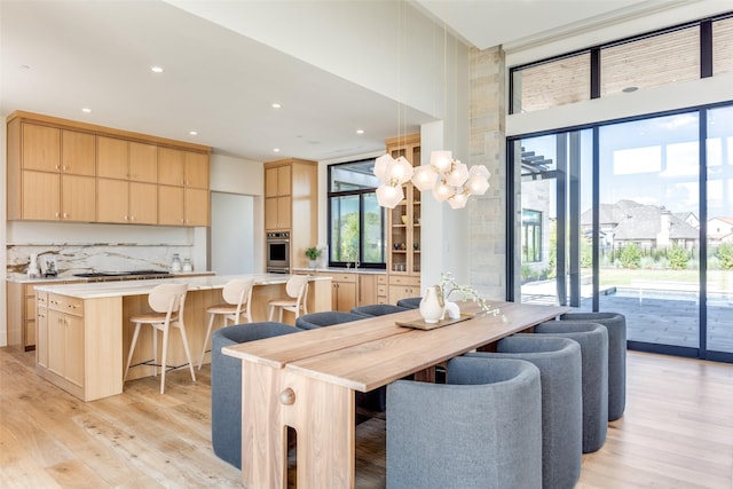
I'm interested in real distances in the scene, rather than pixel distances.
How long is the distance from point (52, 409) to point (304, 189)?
532 cm

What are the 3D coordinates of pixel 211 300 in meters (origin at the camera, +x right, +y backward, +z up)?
(-1.63, -4.57, -0.59)

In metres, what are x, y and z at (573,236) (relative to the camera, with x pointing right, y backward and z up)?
(2.64, -5.55, 0.10)

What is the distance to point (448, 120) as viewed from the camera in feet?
18.3

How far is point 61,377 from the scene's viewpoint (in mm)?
3709

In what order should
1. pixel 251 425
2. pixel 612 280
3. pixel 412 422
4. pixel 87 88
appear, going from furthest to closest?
pixel 612 280 → pixel 87 88 → pixel 251 425 → pixel 412 422

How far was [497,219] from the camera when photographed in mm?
5980

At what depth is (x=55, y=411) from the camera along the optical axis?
10.5 ft

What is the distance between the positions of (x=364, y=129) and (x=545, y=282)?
3.20 m

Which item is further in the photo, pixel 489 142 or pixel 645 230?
pixel 489 142

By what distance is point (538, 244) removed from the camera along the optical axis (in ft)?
19.4

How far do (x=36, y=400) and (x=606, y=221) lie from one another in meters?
6.05

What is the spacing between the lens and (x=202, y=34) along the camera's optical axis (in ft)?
10.6

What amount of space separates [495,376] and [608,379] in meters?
1.61

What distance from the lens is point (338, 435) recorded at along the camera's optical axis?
5.80 ft

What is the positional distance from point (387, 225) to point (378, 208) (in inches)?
49.4

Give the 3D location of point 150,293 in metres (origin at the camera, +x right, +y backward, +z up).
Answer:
(-1.78, -3.58, -0.41)

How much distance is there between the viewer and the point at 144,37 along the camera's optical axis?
3.26 m

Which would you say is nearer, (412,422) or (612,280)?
(412,422)

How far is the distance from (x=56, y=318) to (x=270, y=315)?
1.99 meters

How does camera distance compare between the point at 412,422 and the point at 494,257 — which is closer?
the point at 412,422

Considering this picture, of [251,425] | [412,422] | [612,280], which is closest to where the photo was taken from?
[412,422]

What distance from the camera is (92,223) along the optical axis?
614cm
